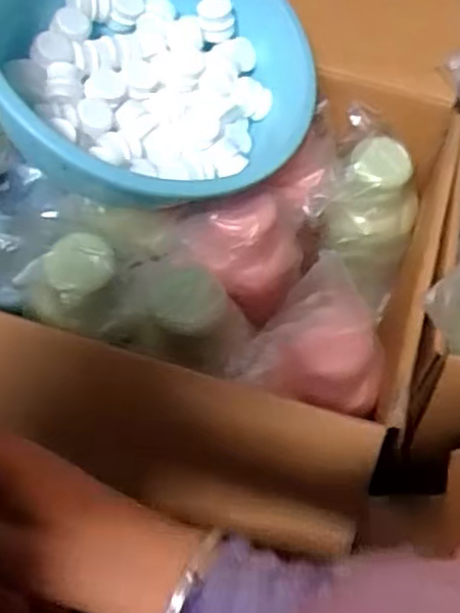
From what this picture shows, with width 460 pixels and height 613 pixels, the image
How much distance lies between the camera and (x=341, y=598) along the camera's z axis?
335mm

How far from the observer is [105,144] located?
75.4 cm

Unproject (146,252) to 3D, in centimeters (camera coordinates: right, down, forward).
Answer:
(-10.0, -6.6, 85.9)

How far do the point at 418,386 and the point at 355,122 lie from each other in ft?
1.187

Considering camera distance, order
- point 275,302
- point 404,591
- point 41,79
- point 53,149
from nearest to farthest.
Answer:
1. point 404,591
2. point 53,149
3. point 41,79
4. point 275,302

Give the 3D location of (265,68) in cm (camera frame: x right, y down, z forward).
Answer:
(4.2, -28.8, 83.7)

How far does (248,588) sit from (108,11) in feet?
2.329

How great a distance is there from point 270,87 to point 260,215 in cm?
17.2

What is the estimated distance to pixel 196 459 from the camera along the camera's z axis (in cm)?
69.6

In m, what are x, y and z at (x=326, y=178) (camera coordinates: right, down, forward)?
(0.118, -0.157, 0.857)

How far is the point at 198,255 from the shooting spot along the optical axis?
80.0 centimetres

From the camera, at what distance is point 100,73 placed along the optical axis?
0.790 metres

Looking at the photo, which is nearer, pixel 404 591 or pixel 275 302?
pixel 404 591

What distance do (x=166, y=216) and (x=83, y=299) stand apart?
0.483 feet

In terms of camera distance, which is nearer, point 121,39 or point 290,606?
point 290,606

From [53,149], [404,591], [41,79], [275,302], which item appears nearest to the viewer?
[404,591]

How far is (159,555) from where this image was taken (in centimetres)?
36.3

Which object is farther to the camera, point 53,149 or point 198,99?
point 198,99

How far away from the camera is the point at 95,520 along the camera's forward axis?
370 millimetres

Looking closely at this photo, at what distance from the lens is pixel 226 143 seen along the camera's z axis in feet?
2.496

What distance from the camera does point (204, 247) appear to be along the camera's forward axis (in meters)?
0.793

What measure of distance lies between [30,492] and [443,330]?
451mm

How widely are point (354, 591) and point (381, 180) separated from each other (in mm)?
579
